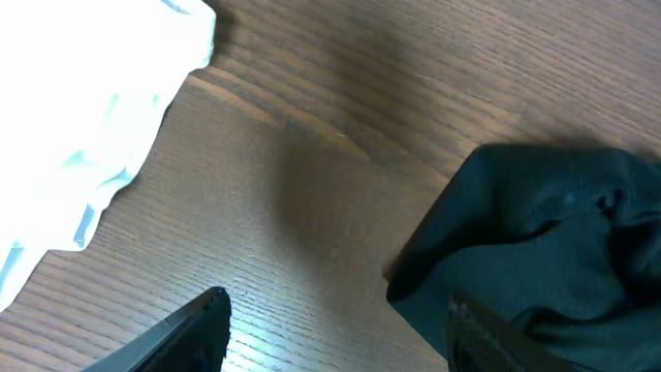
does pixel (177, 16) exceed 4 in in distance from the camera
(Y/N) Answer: Y.
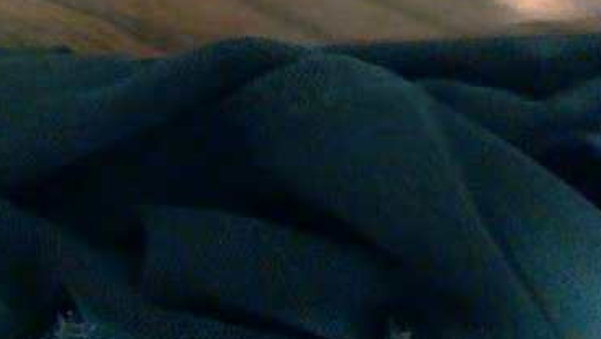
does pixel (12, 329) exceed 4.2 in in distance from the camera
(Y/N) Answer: N.
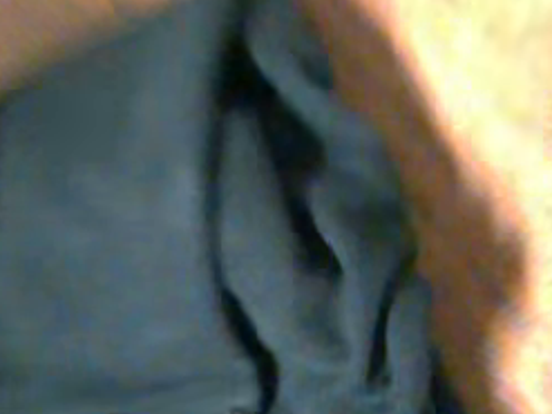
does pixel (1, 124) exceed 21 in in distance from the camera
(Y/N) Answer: N.
